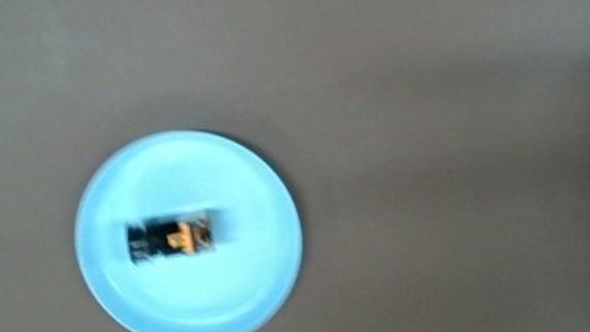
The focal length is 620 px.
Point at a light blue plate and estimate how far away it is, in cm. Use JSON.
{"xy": [206, 299], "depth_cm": 52.8}
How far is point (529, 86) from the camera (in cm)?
51.5
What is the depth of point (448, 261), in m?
0.54
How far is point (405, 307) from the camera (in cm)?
54.0
